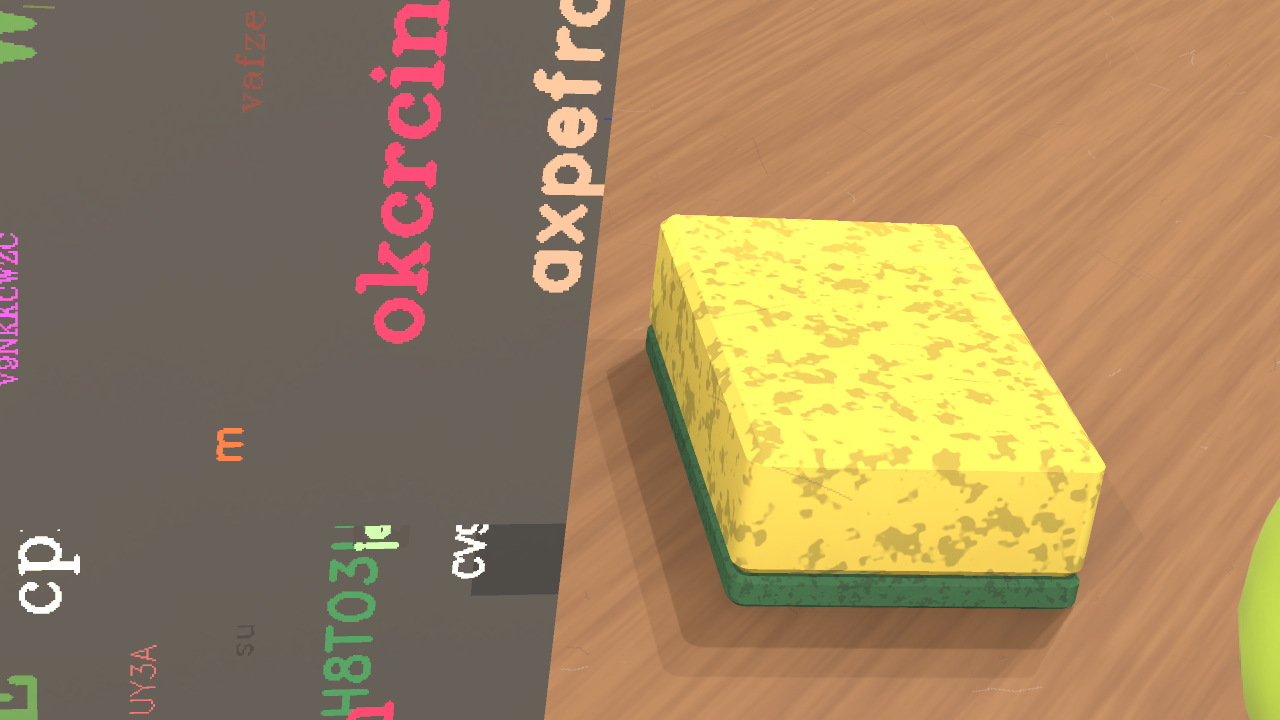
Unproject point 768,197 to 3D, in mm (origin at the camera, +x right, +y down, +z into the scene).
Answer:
(29, -37, 573)

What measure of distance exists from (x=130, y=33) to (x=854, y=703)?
8.16 inches

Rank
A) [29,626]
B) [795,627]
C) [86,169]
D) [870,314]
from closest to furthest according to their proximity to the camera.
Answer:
1. [86,169]
2. [29,626]
3. [795,627]
4. [870,314]

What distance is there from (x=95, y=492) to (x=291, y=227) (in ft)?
0.112

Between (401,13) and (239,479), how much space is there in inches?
2.02

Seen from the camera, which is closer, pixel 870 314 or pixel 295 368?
pixel 295 368

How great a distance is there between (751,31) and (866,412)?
26.7 cm

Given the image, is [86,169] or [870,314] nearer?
[86,169]

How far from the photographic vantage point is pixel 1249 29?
71.8cm

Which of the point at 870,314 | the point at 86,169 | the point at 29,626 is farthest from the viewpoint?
the point at 870,314

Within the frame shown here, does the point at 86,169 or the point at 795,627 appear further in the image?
the point at 795,627

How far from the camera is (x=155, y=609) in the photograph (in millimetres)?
256

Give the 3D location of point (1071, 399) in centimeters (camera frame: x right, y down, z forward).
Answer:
(8.6, 0.8, 50.0)

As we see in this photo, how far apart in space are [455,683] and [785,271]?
212mm

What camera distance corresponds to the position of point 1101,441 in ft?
1.595

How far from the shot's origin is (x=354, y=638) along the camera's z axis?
262 mm

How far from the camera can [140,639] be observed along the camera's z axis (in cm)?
25.7

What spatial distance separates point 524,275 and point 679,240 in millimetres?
231

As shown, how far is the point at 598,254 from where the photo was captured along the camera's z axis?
0.536 metres

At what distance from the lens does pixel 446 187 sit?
0.788ft

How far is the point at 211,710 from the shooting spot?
0.863ft

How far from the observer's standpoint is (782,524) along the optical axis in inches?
16.23

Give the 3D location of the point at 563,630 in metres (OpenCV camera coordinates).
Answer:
(-0.012, 0.044, 0.408)
